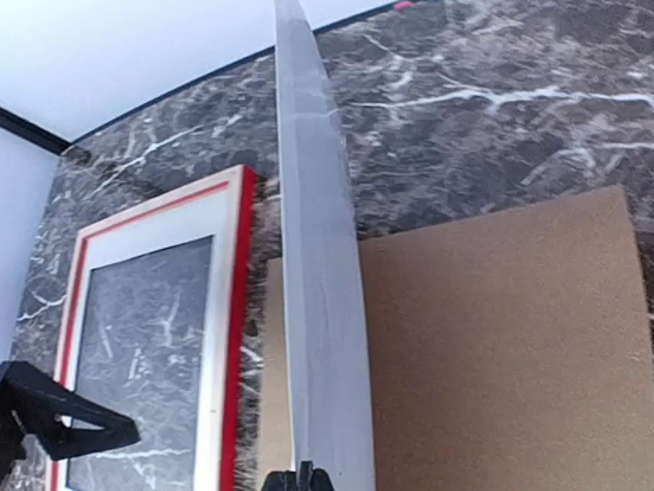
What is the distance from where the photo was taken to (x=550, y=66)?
344 millimetres

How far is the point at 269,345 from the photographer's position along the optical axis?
409 mm

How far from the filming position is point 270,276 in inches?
17.05

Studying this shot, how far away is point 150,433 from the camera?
45.6 cm

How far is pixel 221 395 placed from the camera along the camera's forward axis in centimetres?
40.8

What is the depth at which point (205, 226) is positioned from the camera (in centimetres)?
50.4

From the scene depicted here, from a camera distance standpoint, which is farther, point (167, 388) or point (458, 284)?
point (167, 388)

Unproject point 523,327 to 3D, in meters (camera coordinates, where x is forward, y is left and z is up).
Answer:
(0.294, -0.130, -0.054)

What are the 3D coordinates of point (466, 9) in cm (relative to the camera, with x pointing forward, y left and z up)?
(40.8, -13.7, 22.6)

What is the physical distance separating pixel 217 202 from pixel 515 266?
0.316 metres

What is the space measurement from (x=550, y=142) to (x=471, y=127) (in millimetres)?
68

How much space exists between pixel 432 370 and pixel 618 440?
0.449 ft

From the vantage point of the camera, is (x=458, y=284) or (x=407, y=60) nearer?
(x=458, y=284)

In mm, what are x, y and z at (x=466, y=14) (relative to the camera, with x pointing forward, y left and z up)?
(407, -136, 219)

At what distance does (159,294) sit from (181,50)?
335 mm

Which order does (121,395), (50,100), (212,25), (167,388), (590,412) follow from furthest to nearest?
(50,100) > (212,25) > (121,395) > (167,388) > (590,412)

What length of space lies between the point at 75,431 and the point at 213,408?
19.0cm

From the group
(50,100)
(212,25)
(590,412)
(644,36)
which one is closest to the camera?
(590,412)

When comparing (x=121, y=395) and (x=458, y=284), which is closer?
(x=458, y=284)

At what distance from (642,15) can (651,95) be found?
0.269 feet

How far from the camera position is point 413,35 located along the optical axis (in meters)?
0.433

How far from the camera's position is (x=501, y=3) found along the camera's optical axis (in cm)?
38.8

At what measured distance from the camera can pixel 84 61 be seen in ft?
2.058
